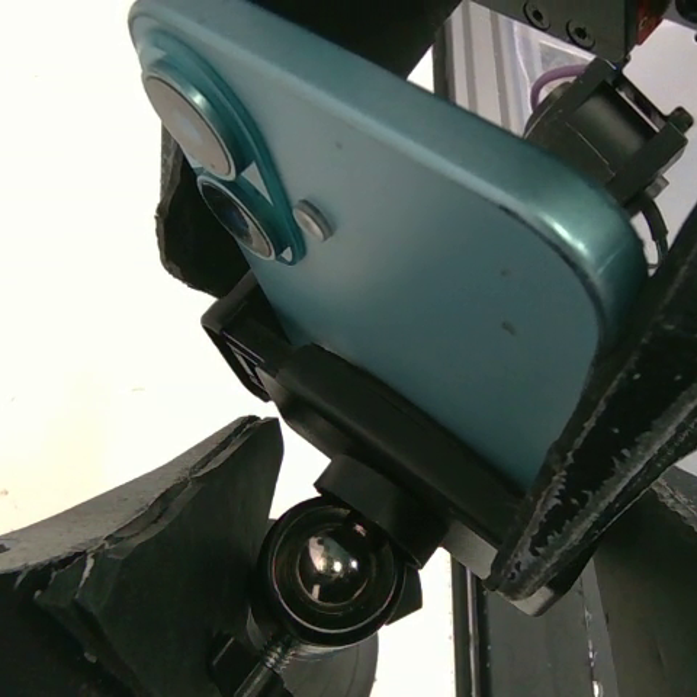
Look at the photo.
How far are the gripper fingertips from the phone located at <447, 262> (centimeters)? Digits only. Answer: 8.6
